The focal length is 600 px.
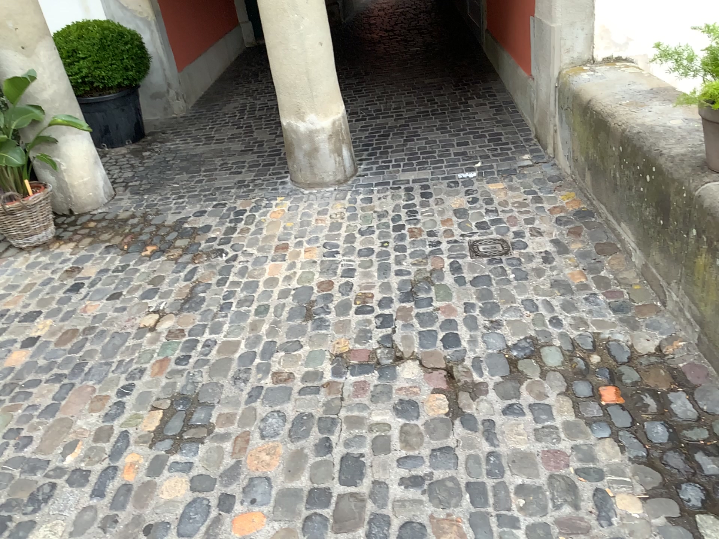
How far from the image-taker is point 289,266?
10.2 feet

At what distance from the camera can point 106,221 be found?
3893 millimetres

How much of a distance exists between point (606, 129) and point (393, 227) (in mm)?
1158

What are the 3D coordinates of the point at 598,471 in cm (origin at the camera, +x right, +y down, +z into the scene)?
(73, 60, 179)

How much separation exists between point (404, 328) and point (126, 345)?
1.23 metres

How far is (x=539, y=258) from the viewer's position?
2828 millimetres

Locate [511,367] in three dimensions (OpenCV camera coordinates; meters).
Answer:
(0.59, 0.36, 2.23)

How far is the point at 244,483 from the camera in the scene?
1.92 metres

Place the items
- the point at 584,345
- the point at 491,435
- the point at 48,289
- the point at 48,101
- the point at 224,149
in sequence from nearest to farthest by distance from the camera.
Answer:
1. the point at 491,435
2. the point at 584,345
3. the point at 48,289
4. the point at 48,101
5. the point at 224,149

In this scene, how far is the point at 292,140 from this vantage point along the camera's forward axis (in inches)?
149

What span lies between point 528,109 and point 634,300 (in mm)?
2199

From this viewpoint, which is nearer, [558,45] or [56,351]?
[56,351]

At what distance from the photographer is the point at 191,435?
213 cm

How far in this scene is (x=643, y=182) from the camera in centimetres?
244

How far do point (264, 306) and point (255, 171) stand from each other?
1720mm

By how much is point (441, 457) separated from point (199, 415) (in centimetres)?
90

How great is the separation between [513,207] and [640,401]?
149 cm

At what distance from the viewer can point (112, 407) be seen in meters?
2.31

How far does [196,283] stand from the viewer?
3.08 m

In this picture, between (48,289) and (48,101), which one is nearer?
(48,289)

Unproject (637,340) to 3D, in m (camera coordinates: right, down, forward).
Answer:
(1.07, 0.26, 2.26)

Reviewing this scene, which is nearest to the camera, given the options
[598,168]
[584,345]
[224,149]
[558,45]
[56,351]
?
[584,345]
